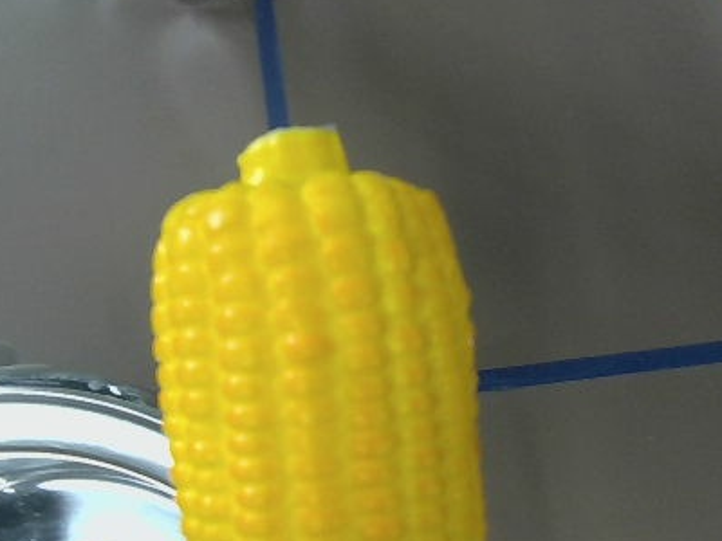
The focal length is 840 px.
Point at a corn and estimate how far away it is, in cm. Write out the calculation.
Pixel: (314, 329)
Edges: (175, 480), (478, 463)
Size in the image = √((478 - 175)² + (480 - 463)²) = 303 px
Actual size ≈ 4.5 cm
Depth = focal length × actual size / size in the image = 840 × 4.5 / 303 = 12.5 cm
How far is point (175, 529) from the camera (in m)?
0.313
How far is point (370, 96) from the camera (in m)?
0.407
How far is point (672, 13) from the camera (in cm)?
41.2
